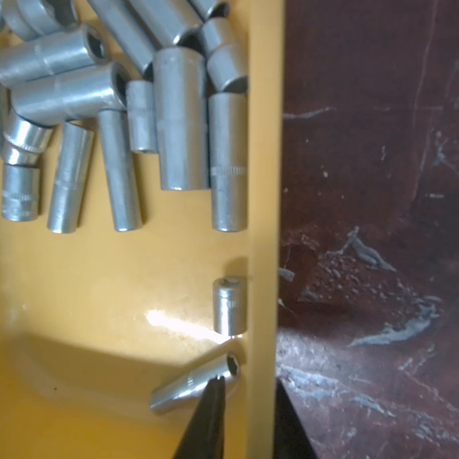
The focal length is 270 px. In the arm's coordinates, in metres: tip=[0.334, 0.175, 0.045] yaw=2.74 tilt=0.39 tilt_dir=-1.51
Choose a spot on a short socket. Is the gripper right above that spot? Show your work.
Short socket: pixel (229, 307)
Where the gripper would land: (258, 346)
Error right in the image ≈ -0.010 m
Error up in the image ≈ 0.022 m
Image right, in the arm's axes = (cos(yaw), sin(yaw)) = (cos(2.74), sin(2.74)) = (-0.920, 0.391)
Image up, in the arm's axes = (-sin(yaw), cos(yaw)) = (-0.391, -0.920)
Move = error right × image right + error up × image up = -0.010 × (-0.920, 0.391) + 0.022 × (-0.391, -0.920) = (0.001, -0.024) m
Target = tip + move = (0.334, 0.175) + (0.001, -0.024) = (0.335, 0.151) m
Distance to move = √(0.001² + (-0.024)²) = 0.024 m
Lined up (within 0.02 m)? 0.024 ≥ 0.02, so no
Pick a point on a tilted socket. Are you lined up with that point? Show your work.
Tilted socket: pixel (176, 394)
Where the gripper would land: (258, 346)
Error right in the image ≈ -0.038 m
Error up in the image ≈ -0.023 m
Image right, in the arm's axes = (cos(yaw), sin(yaw)) = (cos(2.74), sin(2.74)) = (-0.920, 0.391)
Image up, in the arm's axes = (-sin(yaw), cos(yaw)) = (-0.391, -0.920)
Move = error right × image right + error up × image up = -0.038 × (-0.920, 0.391) + (-0.023) × (-0.391, -0.920) = (0.044, 0.006) m
Target = tip + move = (0.334, 0.175) + (0.044, 0.006) = (0.378, 0.181) m
Distance to move = √(0.044² + 0.006²) = 0.044 m
Lined up (within 0.02 m)? 0.044 ≥ 0.02, so no
